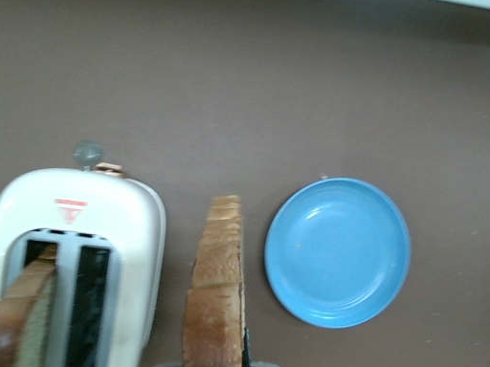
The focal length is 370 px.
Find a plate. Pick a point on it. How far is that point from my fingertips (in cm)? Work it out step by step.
Where the fingertips would meet: pixel (221, 347), depth ≈ 16.4 cm
Plate: pixel (338, 248), depth ≈ 50.3 cm
Ahead = object depth - fingertip depth = 50.3 - 16.4 = 33.9 cm
Right of the fingertips ≈ 13.7 cm
Down from the fingertips ≈ -0.6 cm
Straight-line distance = sqrt(ahead^2 + right^2 + down^2) = sqrt(33.9^2 + 13.7^2 + (-0.6)^2) = 36.6 cm
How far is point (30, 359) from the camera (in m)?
0.261
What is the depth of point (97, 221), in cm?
30.1
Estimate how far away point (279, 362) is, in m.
0.498
